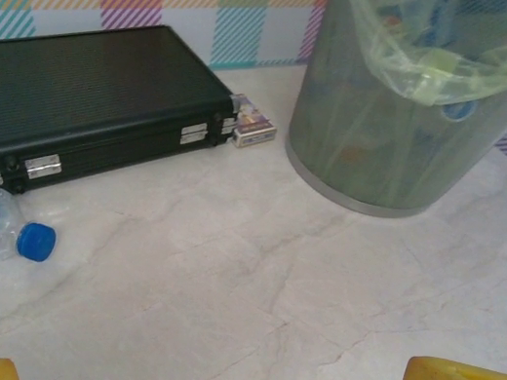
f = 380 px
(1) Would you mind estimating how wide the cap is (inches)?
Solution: 1.2 inches
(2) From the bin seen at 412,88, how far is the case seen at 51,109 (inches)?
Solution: 13.3 inches
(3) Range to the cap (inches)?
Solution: 12.6 inches
